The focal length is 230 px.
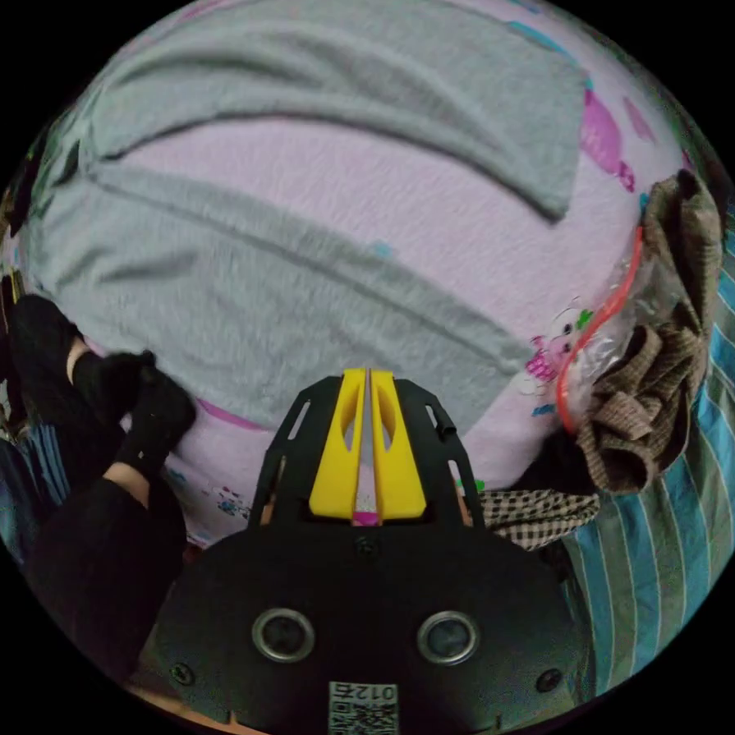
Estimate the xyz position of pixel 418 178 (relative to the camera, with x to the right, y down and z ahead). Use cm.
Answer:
(5.0, -18.4, 17.6)

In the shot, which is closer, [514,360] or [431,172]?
[431,172]

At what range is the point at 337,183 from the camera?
7.27 inches

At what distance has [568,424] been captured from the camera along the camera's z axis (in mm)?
285

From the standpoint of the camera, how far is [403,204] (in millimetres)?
192

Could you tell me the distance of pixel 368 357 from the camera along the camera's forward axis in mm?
282

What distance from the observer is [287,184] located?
0.185m

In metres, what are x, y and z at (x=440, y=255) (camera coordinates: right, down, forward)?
(0.076, -0.117, 0.217)

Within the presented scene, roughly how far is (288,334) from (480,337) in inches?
9.37

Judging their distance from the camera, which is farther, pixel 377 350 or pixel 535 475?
pixel 535 475

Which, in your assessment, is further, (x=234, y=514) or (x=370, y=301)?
(x=234, y=514)

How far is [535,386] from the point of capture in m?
0.297

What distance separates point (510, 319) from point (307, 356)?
0.260 m

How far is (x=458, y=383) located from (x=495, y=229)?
0.197 metres

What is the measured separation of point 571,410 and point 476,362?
0.698ft

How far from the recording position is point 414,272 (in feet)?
0.747

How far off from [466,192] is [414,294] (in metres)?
0.125

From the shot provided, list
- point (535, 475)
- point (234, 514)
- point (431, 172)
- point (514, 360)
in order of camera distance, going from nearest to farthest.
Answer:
point (431, 172) → point (514, 360) → point (535, 475) → point (234, 514)

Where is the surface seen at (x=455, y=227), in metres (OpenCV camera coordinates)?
(0.090, -0.144, 0.200)

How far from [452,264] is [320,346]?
0.180m

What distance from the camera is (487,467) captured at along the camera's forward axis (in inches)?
15.68

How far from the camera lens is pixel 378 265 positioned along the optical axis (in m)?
0.225

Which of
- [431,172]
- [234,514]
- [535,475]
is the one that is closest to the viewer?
[431,172]
